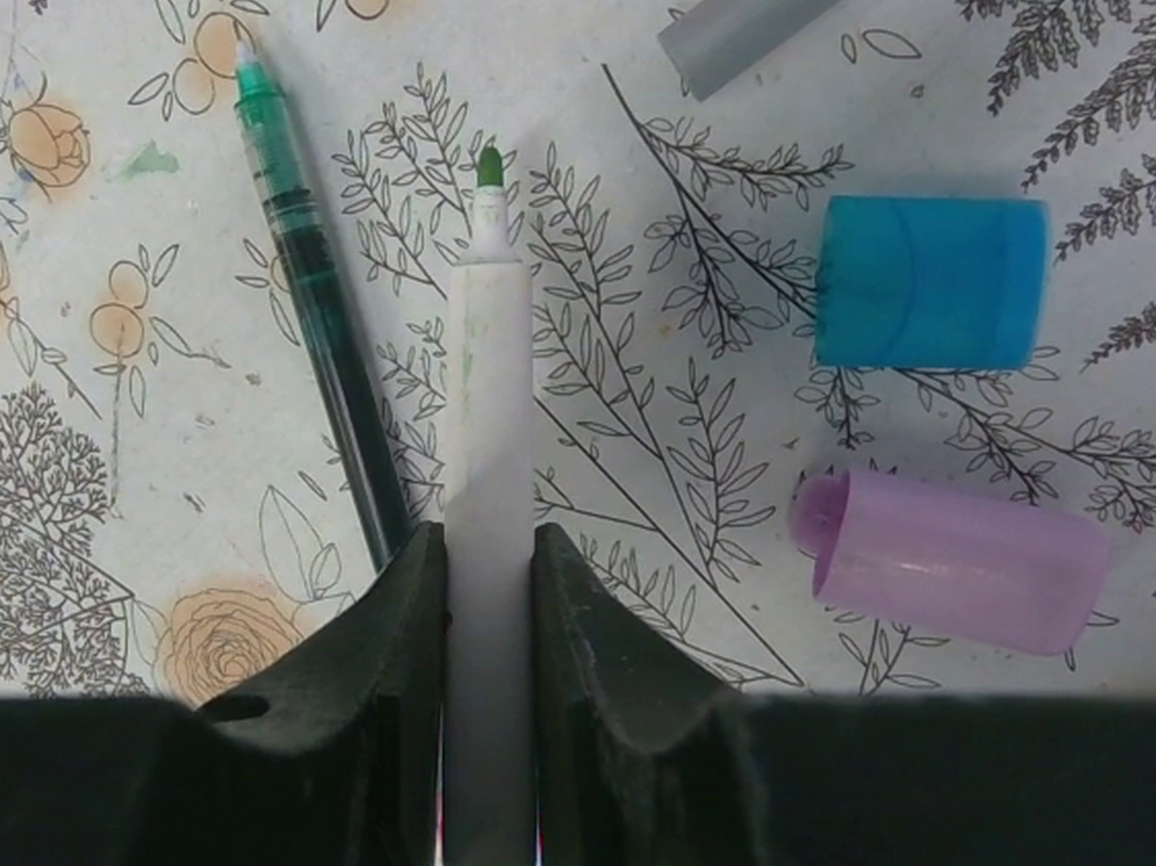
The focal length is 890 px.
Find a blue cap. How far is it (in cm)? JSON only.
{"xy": [930, 262], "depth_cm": 13.3}
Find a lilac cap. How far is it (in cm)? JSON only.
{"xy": [973, 566], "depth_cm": 13.7}
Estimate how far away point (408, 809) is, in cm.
9.0
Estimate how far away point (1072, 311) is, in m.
0.141
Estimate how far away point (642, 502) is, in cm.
16.6
